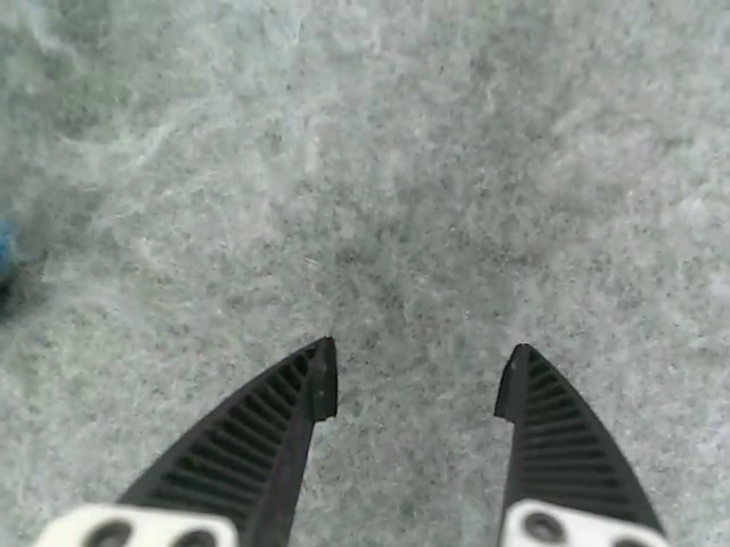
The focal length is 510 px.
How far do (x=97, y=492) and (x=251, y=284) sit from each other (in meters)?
0.07

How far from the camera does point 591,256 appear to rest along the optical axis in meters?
0.15

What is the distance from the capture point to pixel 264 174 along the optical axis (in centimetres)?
14.0

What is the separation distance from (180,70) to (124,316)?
0.07m

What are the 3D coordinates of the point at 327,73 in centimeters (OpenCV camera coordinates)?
(-1.3, -5.4, 14.0)

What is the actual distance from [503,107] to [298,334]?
0.09 metres

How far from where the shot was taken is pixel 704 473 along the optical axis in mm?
151

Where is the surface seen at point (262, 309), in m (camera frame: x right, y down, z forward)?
(-0.031, 0.010, 0.141)

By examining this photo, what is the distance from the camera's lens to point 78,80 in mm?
135

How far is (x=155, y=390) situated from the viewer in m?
0.14

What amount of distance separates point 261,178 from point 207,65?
3.3cm

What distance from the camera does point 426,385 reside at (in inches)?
5.69

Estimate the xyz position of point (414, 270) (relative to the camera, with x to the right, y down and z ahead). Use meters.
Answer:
(0.011, -0.001, 0.144)

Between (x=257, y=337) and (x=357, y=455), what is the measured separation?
1.69 inches

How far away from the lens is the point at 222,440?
92 mm

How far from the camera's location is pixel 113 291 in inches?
5.45

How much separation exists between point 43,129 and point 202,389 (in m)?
0.08

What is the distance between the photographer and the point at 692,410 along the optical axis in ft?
0.49
